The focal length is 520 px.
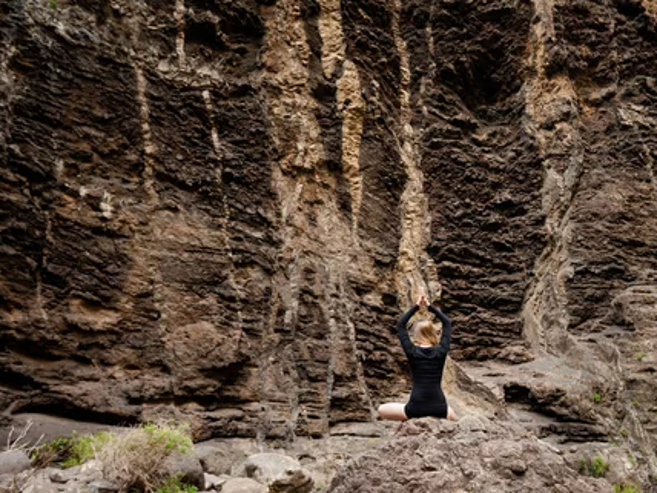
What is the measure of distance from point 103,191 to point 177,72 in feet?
8.76

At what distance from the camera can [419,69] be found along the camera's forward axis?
1418 cm

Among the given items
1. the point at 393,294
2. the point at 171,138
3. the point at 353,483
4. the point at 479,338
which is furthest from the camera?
the point at 479,338

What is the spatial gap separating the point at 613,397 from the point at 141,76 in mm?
10890

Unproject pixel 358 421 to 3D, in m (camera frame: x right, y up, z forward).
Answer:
(0.50, -2.88, 8.63)

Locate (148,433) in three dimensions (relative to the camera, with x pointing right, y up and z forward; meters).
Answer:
(-1.89, -1.96, 5.54)

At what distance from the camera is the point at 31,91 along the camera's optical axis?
23.7ft

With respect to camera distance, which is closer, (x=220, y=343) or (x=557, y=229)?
(x=220, y=343)

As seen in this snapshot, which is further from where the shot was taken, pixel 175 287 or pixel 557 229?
pixel 557 229

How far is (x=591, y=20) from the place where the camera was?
1530 centimetres

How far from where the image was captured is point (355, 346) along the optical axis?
915 cm

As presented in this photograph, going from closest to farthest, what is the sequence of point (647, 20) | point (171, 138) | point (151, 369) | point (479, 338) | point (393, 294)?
point (151, 369) → point (171, 138) → point (393, 294) → point (479, 338) → point (647, 20)

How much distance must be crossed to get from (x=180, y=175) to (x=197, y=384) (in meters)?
3.31

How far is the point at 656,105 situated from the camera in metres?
15.1

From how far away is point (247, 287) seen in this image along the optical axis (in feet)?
28.1

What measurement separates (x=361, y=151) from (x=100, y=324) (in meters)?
6.24

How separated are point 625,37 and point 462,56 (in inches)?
211

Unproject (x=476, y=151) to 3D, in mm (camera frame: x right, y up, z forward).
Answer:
(4047, 2599, 14147)

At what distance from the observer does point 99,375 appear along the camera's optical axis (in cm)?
687

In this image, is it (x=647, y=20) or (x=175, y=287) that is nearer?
(x=175, y=287)

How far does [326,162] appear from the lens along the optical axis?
33.5 feet

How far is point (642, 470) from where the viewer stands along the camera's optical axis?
9556 mm

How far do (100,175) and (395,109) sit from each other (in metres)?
7.78
